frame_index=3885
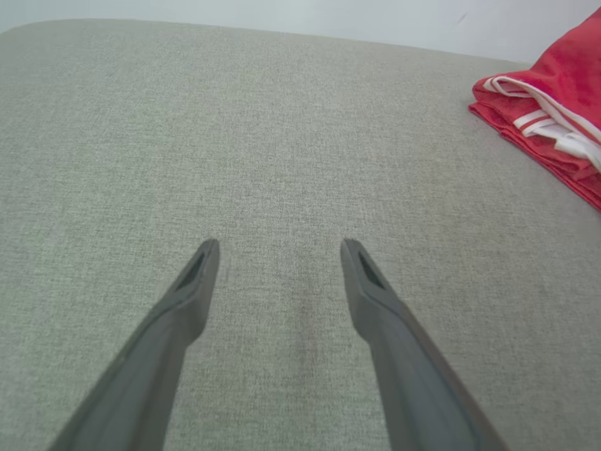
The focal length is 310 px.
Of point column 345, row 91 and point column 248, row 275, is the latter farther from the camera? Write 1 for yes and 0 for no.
0
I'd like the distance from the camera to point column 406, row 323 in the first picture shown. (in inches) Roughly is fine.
It's roughly 3 inches from the lens.
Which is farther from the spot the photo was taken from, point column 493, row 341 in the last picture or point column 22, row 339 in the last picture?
point column 493, row 341 in the last picture
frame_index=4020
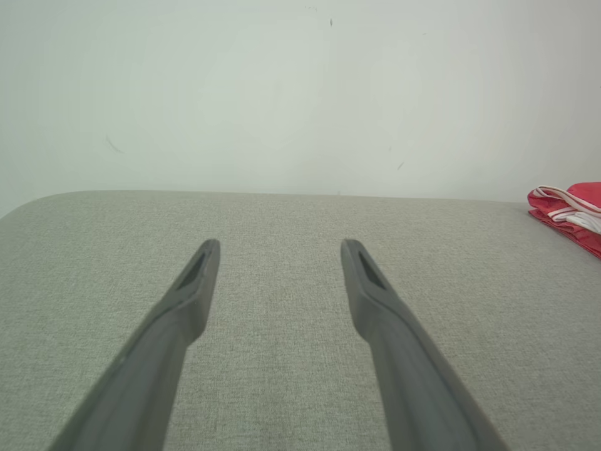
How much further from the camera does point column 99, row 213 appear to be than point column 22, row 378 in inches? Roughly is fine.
Roughly 7 inches.
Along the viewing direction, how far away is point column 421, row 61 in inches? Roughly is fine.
Roughly 21 inches.
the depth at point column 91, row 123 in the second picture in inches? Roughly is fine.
About 20 inches.
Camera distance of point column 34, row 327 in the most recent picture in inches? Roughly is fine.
9 inches, roughly.
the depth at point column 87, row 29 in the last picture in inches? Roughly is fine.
Depth: 17 inches.
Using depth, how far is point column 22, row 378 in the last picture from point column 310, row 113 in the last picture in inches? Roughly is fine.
21 inches or so.
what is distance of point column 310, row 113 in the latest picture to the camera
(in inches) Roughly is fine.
Close to 22 inches.
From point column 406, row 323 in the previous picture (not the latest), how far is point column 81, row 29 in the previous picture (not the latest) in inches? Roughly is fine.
16 inches or so.
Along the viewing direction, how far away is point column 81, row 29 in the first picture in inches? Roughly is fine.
Approximately 12 inches.
